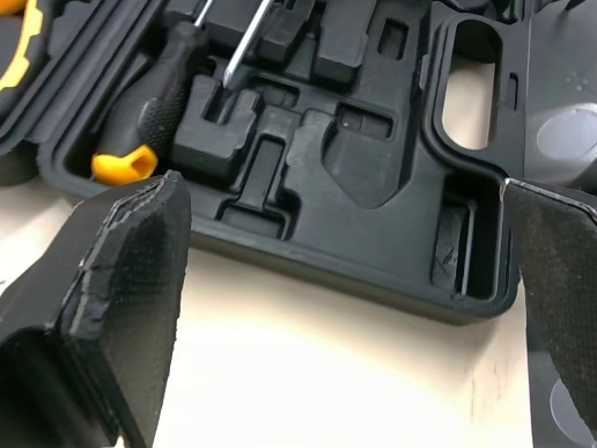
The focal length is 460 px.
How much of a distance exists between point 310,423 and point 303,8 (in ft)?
0.650

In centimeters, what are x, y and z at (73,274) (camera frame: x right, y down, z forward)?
(-2.9, 0.7, 6.0)

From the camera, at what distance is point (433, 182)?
202 mm

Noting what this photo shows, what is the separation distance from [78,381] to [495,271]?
0.542 feet

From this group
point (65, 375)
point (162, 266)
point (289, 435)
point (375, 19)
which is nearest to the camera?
point (65, 375)

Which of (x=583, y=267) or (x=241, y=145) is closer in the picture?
(x=583, y=267)

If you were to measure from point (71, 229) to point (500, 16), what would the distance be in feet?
0.902

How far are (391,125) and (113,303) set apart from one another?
191 millimetres

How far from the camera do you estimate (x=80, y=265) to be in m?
0.061

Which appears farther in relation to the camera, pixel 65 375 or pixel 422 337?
pixel 422 337

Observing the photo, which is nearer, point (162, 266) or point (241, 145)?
point (162, 266)

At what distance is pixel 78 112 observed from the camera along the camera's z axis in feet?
0.608

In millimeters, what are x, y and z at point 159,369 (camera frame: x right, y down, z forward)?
(-23, 24, 76)

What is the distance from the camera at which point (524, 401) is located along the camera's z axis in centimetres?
17.7

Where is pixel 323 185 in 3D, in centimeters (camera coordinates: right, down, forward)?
(1.1, -1.7, 19.5)

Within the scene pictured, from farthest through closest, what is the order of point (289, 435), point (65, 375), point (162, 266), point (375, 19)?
1. point (375, 19)
2. point (289, 435)
3. point (162, 266)
4. point (65, 375)

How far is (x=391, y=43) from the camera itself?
0.251 meters

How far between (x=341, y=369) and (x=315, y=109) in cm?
11.6

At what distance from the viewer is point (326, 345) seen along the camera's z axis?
0.591 feet

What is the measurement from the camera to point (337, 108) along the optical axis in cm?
22.5

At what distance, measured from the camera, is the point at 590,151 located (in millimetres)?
381

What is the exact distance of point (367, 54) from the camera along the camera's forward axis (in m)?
0.241
